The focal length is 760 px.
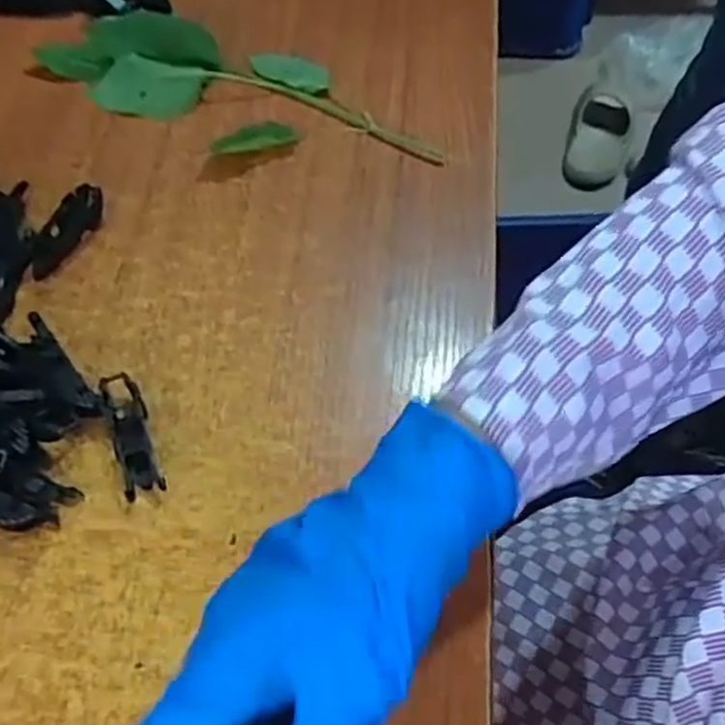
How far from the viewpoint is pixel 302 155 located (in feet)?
1.732

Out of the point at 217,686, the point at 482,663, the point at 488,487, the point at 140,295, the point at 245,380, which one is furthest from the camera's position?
the point at 140,295

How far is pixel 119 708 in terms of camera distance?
1.063ft

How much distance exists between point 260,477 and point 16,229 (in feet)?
0.767

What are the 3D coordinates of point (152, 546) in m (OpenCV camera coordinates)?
(-0.103, 0.091, 0.370)

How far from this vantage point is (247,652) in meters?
0.239

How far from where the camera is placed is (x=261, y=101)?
1.862 feet

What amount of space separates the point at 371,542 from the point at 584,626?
228mm

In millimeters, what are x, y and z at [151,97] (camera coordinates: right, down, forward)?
(-145, -181, 565)

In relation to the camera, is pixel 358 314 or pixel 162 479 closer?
pixel 162 479

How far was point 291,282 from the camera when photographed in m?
0.467

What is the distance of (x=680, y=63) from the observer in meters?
1.435

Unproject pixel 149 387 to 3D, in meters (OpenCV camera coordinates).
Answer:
(-0.117, 0.016, 0.427)

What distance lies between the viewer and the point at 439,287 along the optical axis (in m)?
0.462

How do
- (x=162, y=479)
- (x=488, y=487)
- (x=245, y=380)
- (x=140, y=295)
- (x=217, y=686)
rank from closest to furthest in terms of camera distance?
(x=217, y=686)
(x=488, y=487)
(x=162, y=479)
(x=245, y=380)
(x=140, y=295)

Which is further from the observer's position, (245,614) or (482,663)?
(482,663)

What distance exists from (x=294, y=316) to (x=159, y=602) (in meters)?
0.180

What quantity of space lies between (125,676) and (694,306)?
0.955 feet

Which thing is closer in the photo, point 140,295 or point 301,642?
point 301,642

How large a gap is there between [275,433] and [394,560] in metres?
0.175

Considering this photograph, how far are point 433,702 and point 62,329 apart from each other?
29.7cm

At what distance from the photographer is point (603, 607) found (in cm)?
38.6

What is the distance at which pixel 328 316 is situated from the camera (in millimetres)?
454
